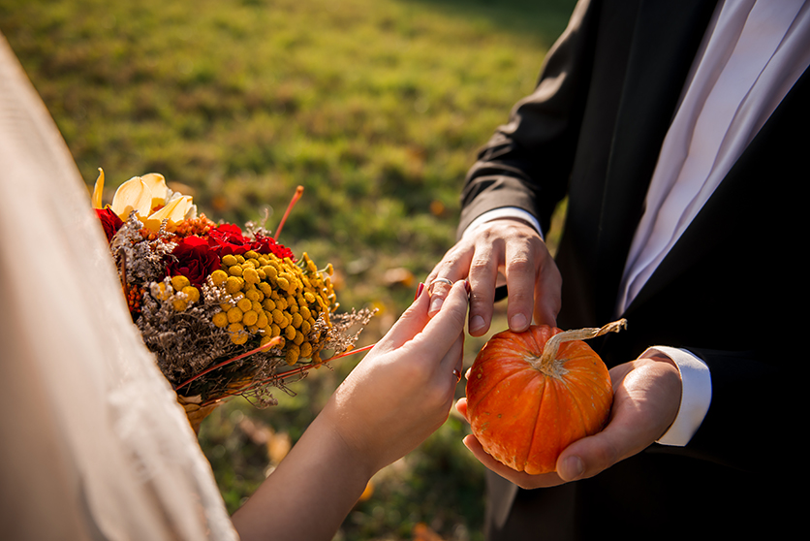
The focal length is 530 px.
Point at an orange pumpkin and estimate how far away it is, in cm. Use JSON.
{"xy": [537, 394], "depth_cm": 43.9}
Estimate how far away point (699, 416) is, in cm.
44.4
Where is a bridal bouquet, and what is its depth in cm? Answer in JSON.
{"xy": [220, 298], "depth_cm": 37.9}
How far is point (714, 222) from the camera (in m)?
0.46
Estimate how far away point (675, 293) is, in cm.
50.5
